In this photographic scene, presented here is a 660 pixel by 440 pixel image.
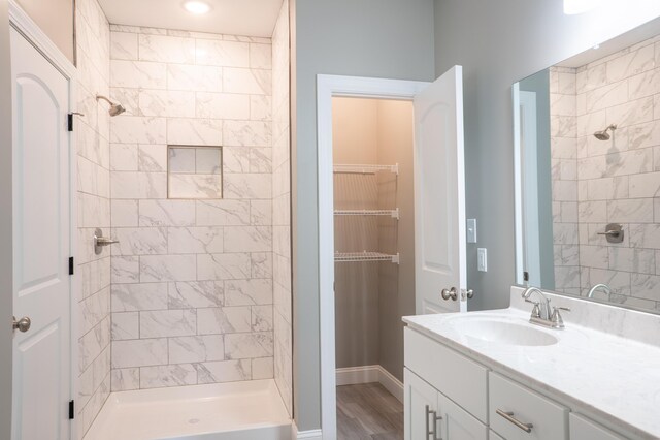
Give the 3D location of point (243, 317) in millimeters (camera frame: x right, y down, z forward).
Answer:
(-657, 744, 3381)

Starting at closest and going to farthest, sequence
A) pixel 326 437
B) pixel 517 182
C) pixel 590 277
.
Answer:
1. pixel 590 277
2. pixel 517 182
3. pixel 326 437

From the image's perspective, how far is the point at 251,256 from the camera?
11.2ft

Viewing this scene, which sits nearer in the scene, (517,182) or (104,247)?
(517,182)

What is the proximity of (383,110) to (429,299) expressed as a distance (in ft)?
5.97

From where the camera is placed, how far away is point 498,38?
217 cm

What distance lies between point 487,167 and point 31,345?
2219 millimetres

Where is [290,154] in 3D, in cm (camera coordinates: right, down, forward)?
(-24, -40, 271)

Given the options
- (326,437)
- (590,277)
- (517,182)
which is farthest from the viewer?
(326,437)

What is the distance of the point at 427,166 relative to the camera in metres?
2.48

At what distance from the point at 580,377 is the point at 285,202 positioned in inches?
79.2

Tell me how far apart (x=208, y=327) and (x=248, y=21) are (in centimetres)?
224

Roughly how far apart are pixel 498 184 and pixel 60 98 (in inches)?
85.7

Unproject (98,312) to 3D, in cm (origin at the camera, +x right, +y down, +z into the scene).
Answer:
(-147, 59, 281)

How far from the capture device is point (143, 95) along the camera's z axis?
322 centimetres

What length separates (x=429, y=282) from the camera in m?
2.49

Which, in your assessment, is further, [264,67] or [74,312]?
[264,67]

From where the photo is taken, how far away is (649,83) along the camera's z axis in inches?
57.2

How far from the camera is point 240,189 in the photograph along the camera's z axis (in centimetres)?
339

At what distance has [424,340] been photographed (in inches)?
65.7

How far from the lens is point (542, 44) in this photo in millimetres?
1888

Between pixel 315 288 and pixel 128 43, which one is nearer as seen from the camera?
pixel 315 288

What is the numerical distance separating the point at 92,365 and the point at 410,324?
6.60 feet
